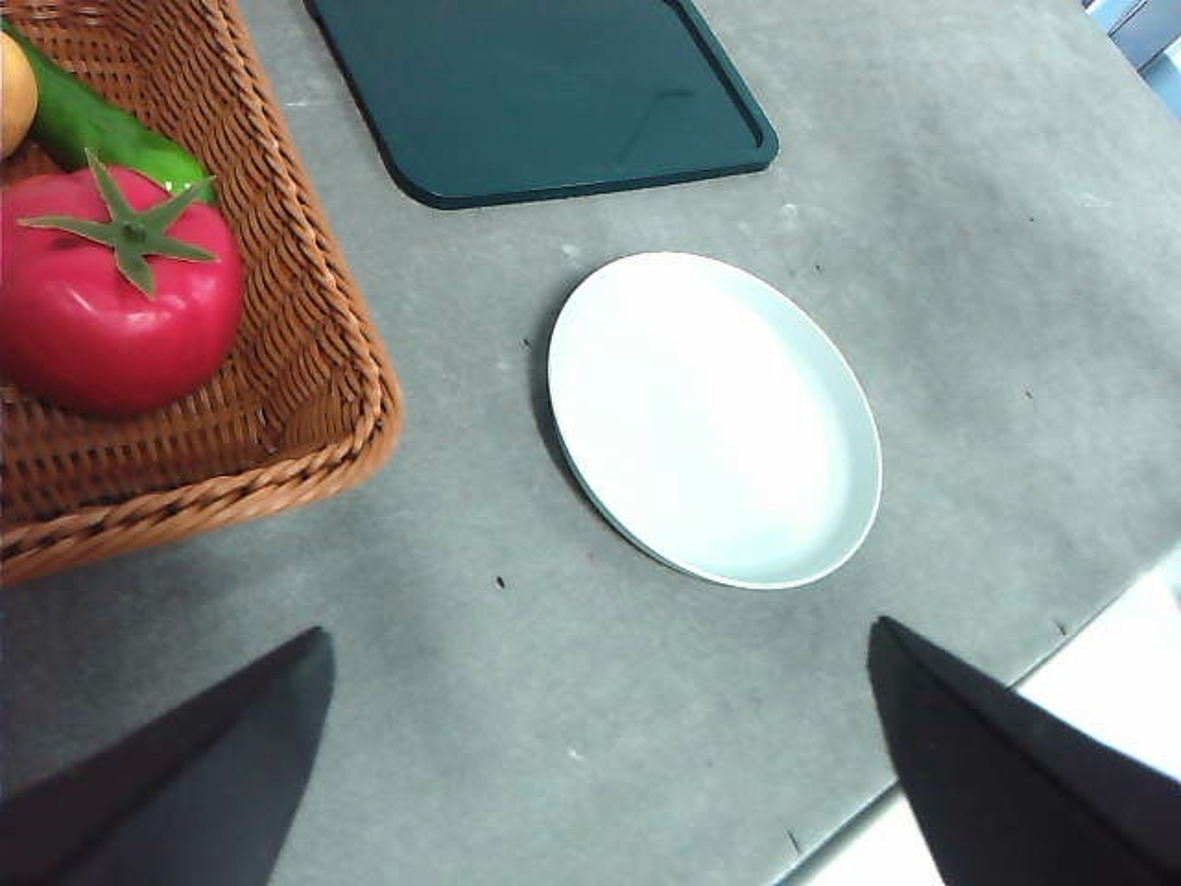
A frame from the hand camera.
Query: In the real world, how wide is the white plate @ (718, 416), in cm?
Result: 18.7
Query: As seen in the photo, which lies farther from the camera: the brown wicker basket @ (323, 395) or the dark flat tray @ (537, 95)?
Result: dark flat tray
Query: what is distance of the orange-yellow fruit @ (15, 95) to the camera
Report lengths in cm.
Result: 29.7
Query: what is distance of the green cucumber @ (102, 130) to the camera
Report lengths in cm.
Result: 32.1
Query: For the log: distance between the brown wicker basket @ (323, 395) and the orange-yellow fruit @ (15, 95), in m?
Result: 0.153
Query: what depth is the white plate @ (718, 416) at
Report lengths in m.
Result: 0.430
